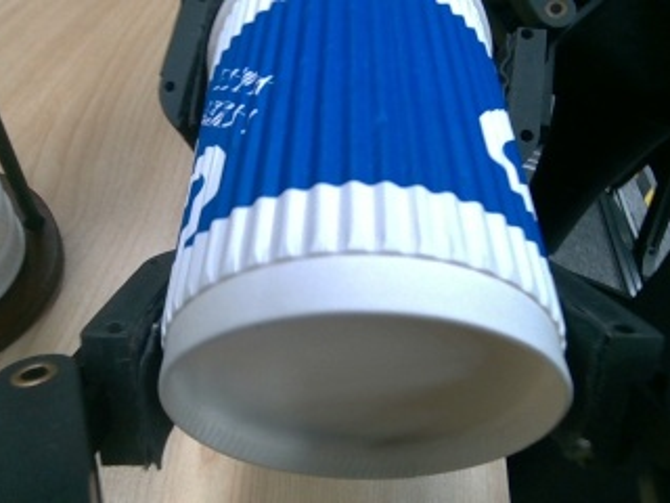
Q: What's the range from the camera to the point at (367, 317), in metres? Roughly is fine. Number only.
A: 0.05
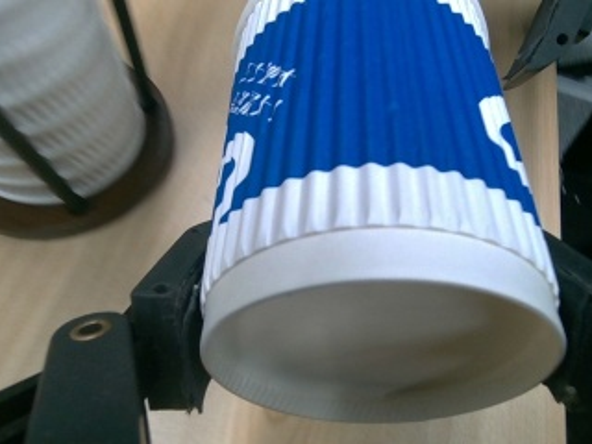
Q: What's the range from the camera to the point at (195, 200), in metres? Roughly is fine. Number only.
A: 0.21
